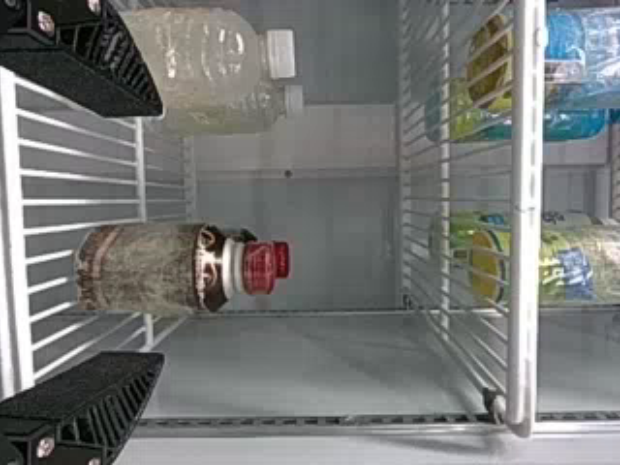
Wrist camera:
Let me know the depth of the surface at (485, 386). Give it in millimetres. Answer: 307 millimetres
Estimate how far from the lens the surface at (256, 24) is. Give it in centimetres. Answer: 54.9 centimetres
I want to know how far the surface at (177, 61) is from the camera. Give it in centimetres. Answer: 26.0 centimetres
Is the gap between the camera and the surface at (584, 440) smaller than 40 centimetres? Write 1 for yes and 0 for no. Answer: 1
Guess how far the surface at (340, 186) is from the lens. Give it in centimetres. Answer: 56.3 centimetres
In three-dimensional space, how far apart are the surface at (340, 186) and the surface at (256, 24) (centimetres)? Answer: 24.0 centimetres
